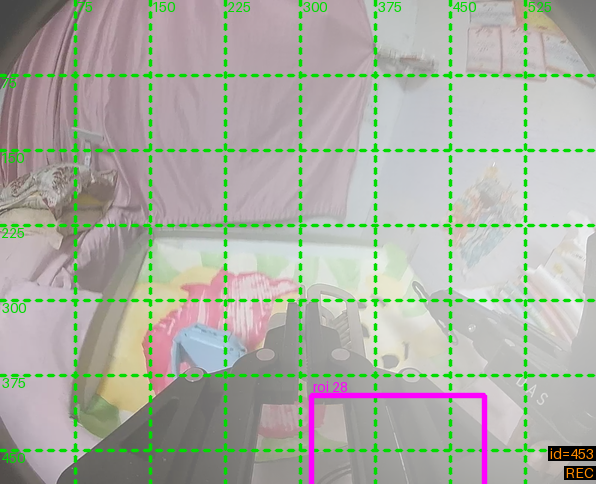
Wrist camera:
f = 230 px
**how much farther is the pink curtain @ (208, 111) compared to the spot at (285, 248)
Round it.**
How much farther the pink curtain @ (208, 111) is than the spot at (285, 248) from the camera: 0.52 m.

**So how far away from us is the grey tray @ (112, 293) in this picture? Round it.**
Looking through the camera, the grey tray @ (112, 293) is about 0.16 m away.

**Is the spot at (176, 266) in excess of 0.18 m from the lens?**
Yes.

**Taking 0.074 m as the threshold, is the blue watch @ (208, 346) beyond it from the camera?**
Yes.

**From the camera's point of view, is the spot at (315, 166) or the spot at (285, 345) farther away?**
For the spot at (285, 345) versus the spot at (315, 166), the deeper object is the spot at (315, 166).

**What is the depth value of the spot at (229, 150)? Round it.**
The spot at (229, 150) lies at roughly 0.97 m from the camera.

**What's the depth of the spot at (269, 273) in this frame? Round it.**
Looking through the camera, the spot at (269, 273) is about 0.28 m away.

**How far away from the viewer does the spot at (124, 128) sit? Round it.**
The z-distance from the camera to the spot at (124, 128) is 0.72 m.

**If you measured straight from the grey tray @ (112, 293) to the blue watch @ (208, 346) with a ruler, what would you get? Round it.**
The distance separating the grey tray @ (112, 293) and the blue watch @ (208, 346) is roughly 0.12 m.

